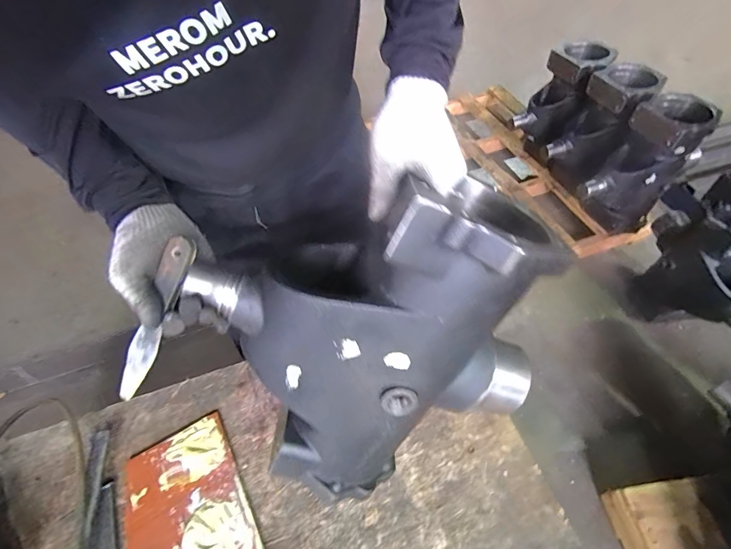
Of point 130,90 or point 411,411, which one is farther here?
point 411,411

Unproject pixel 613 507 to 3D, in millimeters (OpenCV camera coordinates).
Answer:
(598, 562, 908)

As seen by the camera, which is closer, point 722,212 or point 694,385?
point 722,212

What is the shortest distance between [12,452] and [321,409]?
60.2cm

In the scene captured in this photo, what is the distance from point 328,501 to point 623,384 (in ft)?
3.321

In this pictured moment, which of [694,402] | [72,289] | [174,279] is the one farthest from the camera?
[72,289]

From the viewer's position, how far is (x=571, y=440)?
41.48 inches

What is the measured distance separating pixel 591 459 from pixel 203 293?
1.102 metres

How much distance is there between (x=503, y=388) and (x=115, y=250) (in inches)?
18.30

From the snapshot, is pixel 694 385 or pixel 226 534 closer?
pixel 226 534

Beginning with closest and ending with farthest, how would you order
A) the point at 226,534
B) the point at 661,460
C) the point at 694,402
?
the point at 226,534 → the point at 661,460 → the point at 694,402

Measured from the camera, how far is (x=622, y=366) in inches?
44.61

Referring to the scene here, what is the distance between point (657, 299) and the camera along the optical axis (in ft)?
3.915

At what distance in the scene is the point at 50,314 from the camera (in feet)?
4.710

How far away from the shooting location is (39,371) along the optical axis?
1.298 meters

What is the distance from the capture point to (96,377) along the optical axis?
51.31 inches

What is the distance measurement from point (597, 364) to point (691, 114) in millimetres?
761

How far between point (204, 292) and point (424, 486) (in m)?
0.437

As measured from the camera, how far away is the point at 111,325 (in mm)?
1509

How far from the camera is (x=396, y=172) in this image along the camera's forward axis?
13.10 inches

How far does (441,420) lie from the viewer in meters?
0.635

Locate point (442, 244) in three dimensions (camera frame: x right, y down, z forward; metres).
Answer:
(0.063, -0.024, 0.304)

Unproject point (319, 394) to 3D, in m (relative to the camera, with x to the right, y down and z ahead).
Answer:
(-0.051, 0.132, 0.413)
